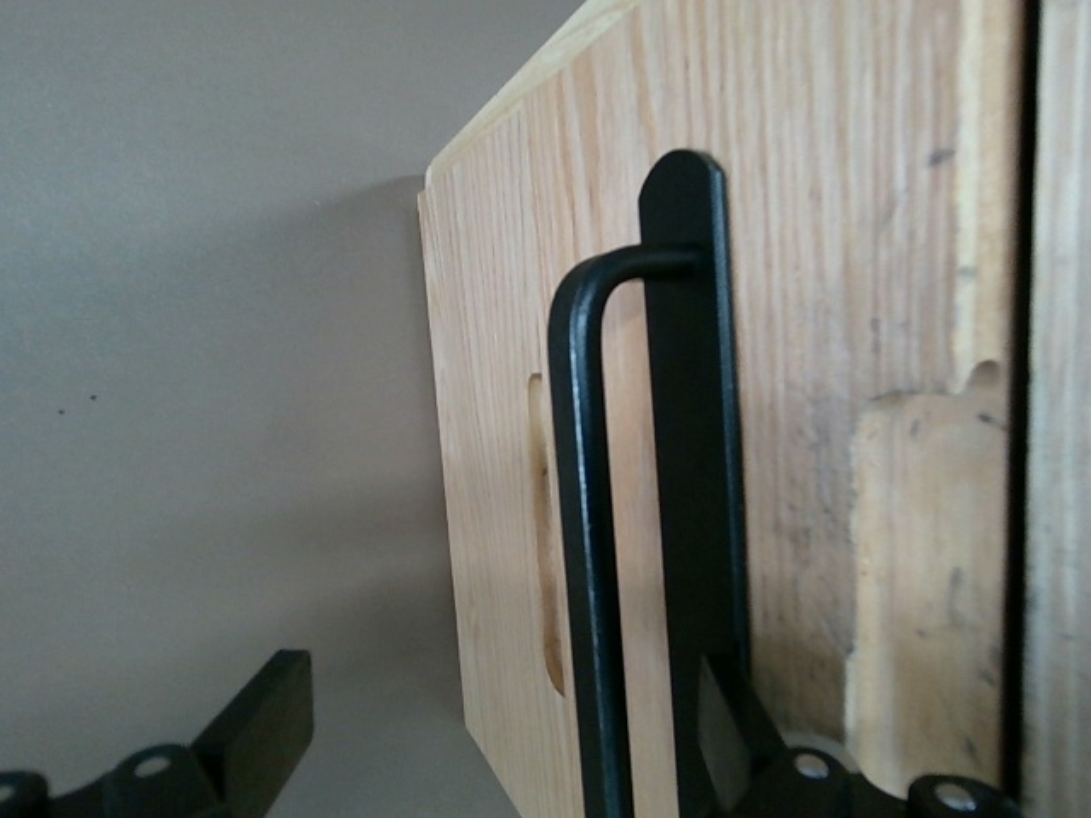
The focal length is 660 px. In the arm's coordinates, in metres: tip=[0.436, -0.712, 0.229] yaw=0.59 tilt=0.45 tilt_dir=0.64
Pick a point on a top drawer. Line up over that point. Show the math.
Top drawer: pixel (802, 341)
Where the gripper would land: (352, 467)
Offset right in the image: about 0.037 m
Offset up in the image: about 0.071 m
Image right, in the arm's axes = (cos(yaw), sin(yaw)) = (cos(0.59), sin(0.59)) = (0.831, 0.556)
Image up, in the arm's axes = (-sin(yaw), cos(yaw)) = (-0.556, 0.831)
Move = offset right * image right + offset up * image up = 0.037 * (0.831, 0.556) + 0.071 * (-0.556, 0.831) = (-0.009, 0.080) m
New position = tip + move = (0.436, -0.712) + (-0.009, 0.080) = (0.427, -0.632) m
Distance to move = sqrt((-0.009)^2 + 0.080^2) = 0.081 m
Lined up before moving (within 0.02 m)? 0.081 >= 0.02, so no
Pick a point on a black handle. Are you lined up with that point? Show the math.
Black handle: pixel (597, 563)
Where the gripper would land: (352, 467)
Offset right in the image: about 0.008 m
Offset up in the image: about 0.027 m, after correcting for the viewing angle (in raw pixels, the point is below the landing spot)
Image right, in the arm's axes = (cos(yaw), sin(yaw)) = (cos(0.59), sin(0.59)) = (0.831, 0.556)
Image up, in the arm's axes = (-sin(yaw), cos(yaw)) = (-0.556, 0.831)
Move = offset right * image right + offset up * image up = 0.008 * (0.831, 0.556) + 0.027 * (-0.556, 0.831) = (-0.008, 0.027) m
New position = tip + move = (0.436, -0.712) + (-0.008, 0.027) = (0.428, -0.685) m
Distance to move = sqrt((-0.008)^2 + 0.027^2) = 0.028 m
Lined up (within 0.02 m)? 0.028 >= 0.02, so no
